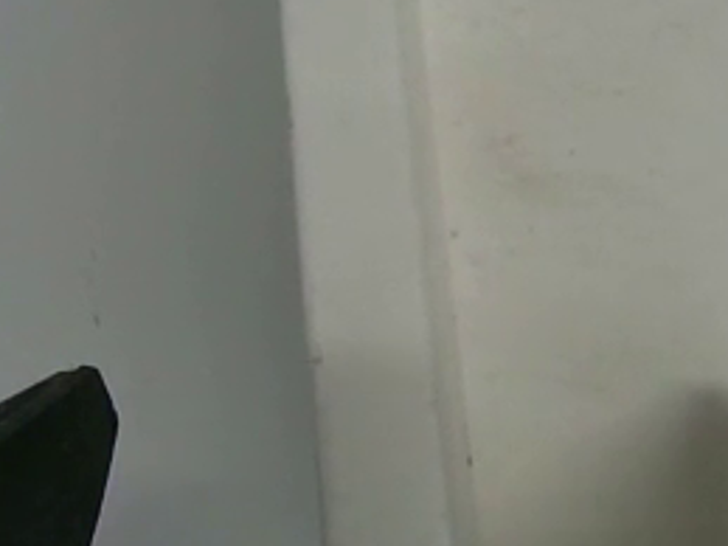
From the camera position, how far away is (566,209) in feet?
0.536

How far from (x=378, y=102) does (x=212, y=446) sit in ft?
0.949

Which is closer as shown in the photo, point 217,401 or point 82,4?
point 217,401

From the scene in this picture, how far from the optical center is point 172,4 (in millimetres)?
452

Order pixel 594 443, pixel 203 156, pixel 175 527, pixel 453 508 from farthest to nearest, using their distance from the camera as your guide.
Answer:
pixel 203 156 → pixel 175 527 → pixel 594 443 → pixel 453 508

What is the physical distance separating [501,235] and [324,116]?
0.132 ft

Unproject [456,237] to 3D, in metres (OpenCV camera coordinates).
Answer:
(0.014, -0.005, 0.164)

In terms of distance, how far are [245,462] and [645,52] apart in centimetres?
27.1

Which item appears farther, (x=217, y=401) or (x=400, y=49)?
(x=217, y=401)

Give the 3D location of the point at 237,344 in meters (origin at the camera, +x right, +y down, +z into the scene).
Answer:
(-0.046, 0.026, 0.414)

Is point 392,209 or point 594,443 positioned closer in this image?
point 392,209

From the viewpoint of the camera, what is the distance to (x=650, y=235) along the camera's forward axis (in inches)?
6.34

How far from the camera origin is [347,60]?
13.7 cm

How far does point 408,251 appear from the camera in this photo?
5.16 inches

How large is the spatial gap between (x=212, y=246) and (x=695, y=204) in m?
0.285

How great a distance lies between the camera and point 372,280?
0.428 feet

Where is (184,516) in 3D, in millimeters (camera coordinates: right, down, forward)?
(-63, 87, 402)

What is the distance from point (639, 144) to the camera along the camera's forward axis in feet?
0.538

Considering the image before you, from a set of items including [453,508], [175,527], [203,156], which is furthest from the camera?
[203,156]

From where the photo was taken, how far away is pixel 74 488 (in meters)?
0.142

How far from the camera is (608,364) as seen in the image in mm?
158

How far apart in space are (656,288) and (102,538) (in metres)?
0.296

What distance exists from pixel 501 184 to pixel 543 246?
0.011 meters
